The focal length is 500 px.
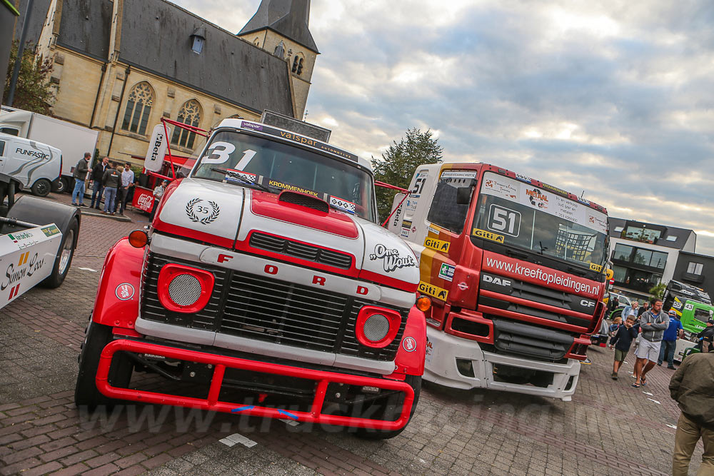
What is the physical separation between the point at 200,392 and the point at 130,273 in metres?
1.00

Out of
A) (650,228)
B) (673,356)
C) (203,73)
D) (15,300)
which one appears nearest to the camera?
(15,300)

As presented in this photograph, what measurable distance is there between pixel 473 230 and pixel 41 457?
4.92 m

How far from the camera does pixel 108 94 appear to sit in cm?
4016

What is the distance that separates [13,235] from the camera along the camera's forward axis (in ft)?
15.9

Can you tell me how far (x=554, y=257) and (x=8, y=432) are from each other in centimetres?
602

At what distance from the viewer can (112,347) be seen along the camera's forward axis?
9.93 feet

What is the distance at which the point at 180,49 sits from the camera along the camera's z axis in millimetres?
45562

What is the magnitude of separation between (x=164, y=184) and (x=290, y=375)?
5281mm

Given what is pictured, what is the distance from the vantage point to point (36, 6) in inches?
1812

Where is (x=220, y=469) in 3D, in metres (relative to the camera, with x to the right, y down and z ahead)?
(-0.90, 1.53, 3.30)

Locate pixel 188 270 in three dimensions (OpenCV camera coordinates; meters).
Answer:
(-1.07, 0.20, 3.18)

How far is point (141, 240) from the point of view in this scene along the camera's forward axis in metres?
3.52

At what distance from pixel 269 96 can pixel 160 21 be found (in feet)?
40.1

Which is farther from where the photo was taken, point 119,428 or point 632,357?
point 632,357

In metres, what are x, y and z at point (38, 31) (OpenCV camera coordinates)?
(-28.86, -18.79, 45.34)

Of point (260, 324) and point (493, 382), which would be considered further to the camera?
point (493, 382)

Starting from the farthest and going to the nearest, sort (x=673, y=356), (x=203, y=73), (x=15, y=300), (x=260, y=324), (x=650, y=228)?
(x=650, y=228), (x=203, y=73), (x=673, y=356), (x=15, y=300), (x=260, y=324)

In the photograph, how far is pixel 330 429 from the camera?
4363mm

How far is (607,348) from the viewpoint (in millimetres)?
18125

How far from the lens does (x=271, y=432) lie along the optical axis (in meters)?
4.07

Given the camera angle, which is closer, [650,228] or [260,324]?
[260,324]

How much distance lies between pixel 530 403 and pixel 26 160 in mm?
17633
